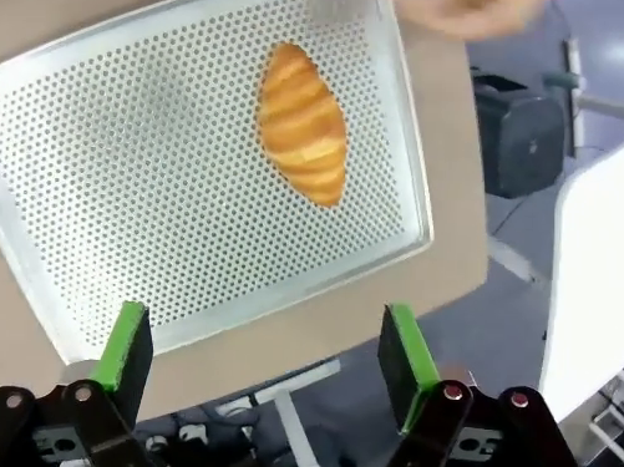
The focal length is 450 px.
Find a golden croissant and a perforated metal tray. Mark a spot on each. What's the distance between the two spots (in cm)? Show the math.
Golden croissant: at (305, 123), depth ≈ 35.6 cm
Perforated metal tray: at (116, 182), depth ≈ 37.9 cm
Difference in the image plane ≈ 16.8 cm
Depth difference = 37.9 − 35.6 = 2.3 cm
Total distance = √(difference in the image plane² + depth difference²) = √(16.8² + 2.3²) = 17.0 cm
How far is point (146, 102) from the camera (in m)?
0.37
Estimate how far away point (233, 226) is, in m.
0.42
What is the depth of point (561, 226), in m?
0.54
